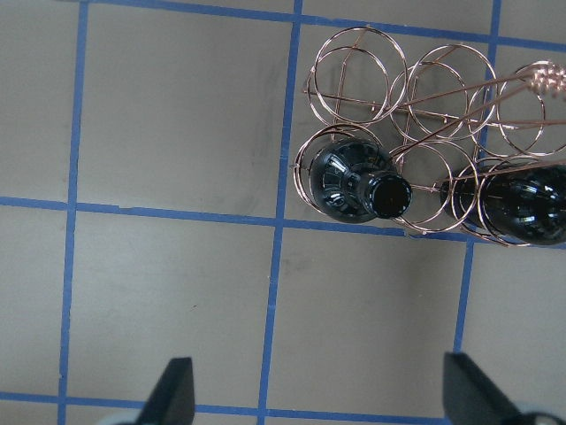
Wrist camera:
Would you say the bottle at <523, 201> is less than 100 millimetres from the gripper's fingertips?
No
